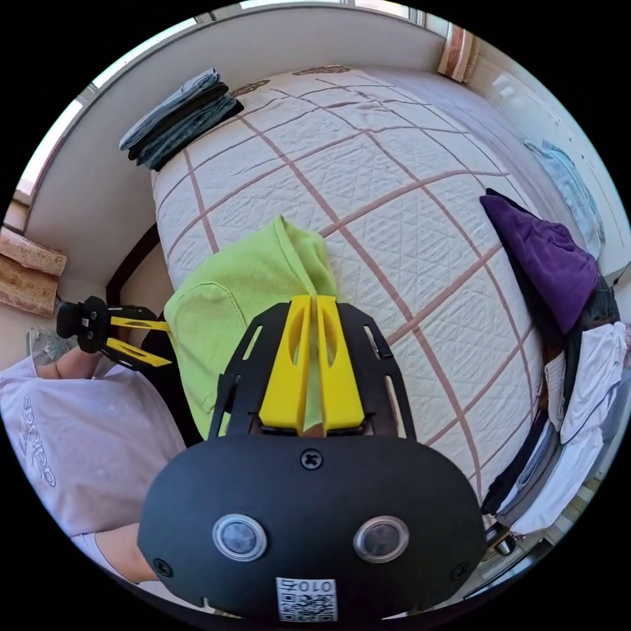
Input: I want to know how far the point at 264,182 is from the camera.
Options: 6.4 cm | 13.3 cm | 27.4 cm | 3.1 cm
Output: 27.4 cm
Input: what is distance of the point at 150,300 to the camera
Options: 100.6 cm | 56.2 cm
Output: 100.6 cm
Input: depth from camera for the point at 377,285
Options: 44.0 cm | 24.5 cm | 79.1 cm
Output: 24.5 cm
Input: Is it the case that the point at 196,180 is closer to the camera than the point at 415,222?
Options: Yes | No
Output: No
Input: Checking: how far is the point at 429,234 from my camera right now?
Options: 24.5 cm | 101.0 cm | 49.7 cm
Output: 24.5 cm
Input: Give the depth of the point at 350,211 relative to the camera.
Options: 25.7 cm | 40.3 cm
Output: 25.7 cm
